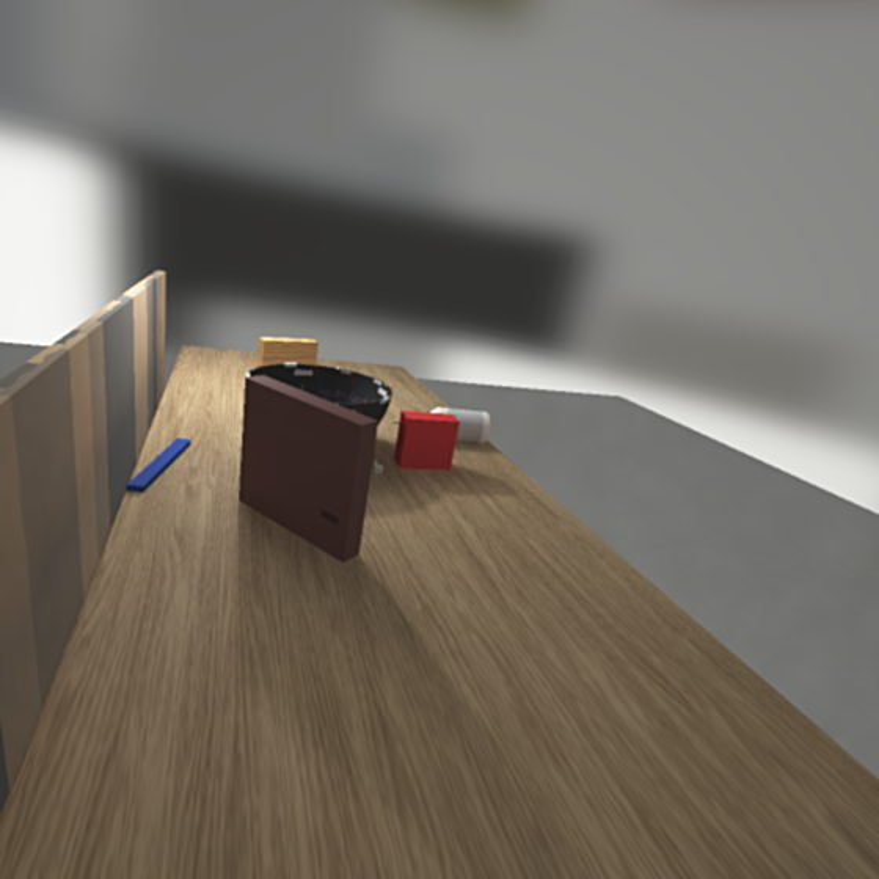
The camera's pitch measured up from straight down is 71°.
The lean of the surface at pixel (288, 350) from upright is 0°.
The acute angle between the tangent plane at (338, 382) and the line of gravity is 12°.
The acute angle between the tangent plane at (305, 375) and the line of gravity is 11°.
